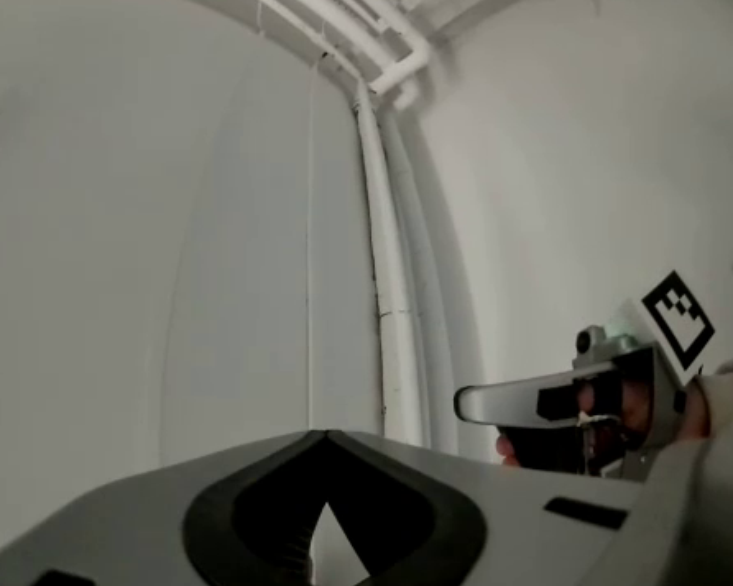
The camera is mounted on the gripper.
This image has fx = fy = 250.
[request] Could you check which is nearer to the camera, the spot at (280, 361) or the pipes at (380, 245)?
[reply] spot at (280, 361)
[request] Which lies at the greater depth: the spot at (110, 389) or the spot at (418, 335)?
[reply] spot at (418, 335)
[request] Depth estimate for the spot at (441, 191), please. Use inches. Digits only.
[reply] 54.2
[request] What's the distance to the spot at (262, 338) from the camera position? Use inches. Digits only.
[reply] 17.1
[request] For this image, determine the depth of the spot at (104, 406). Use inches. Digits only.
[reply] 7.8
